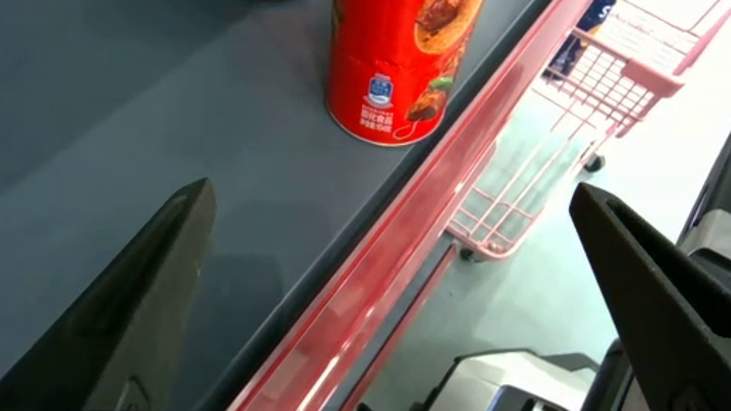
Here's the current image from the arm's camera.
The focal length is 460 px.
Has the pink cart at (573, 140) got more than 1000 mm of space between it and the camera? yep
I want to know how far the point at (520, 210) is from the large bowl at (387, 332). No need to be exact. large bowl not visible
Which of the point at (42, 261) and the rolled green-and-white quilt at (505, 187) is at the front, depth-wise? not in the image
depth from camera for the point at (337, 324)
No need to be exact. roughly 207 mm
